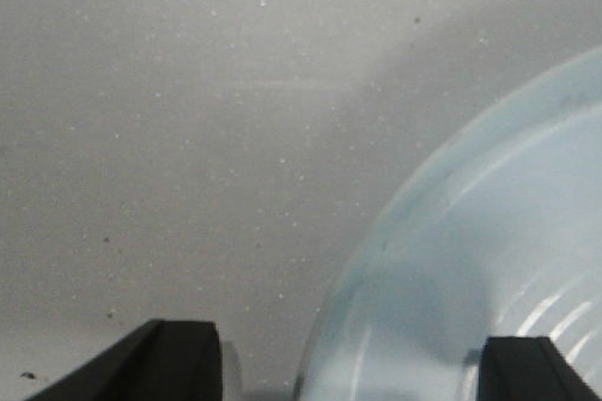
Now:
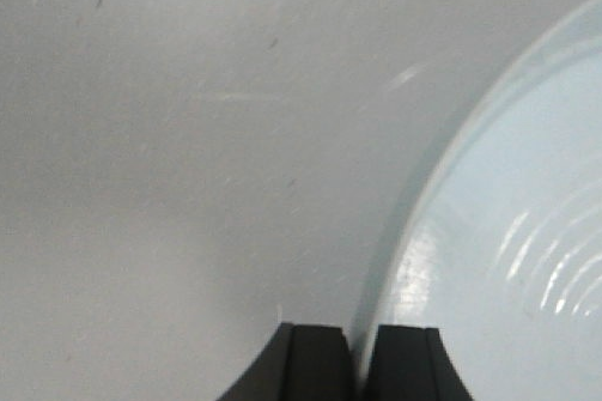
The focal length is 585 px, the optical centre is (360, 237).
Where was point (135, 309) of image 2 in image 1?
[226, 181]
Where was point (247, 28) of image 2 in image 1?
out of view
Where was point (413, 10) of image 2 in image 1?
out of view
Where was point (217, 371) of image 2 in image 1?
[325, 281]
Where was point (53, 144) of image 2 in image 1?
out of view
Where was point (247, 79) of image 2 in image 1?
out of view
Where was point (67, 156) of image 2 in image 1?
out of view
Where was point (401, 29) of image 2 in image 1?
out of view
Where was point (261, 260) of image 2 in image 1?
[401, 129]
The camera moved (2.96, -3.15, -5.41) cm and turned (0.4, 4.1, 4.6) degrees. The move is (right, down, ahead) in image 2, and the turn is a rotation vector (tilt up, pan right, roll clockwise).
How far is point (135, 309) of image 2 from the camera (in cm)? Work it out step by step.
Same point in image 1: (226, 181)
Lens distortion: small
With the camera's turn undone = (226, 181) rotated by (-0.4, -4.1, -4.6) degrees = (177, 197)
Shift in y = 197 - 309 = -112 px
Pixels from centre = 197 - 237 = -40 px
Depth = (focal length * move down - pixels from centre * move ahead) / shift = (585 * (-3.15) - (-40) * (-5.41)) / (-112) = (-1842.75 - 216.4) / (-112) = -2059.15 / (-112) = 18.4 cm
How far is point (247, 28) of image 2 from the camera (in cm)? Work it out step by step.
Same point in image 1: out of view, so can't triangulate
Estimated depth ≈ 17.4 cm
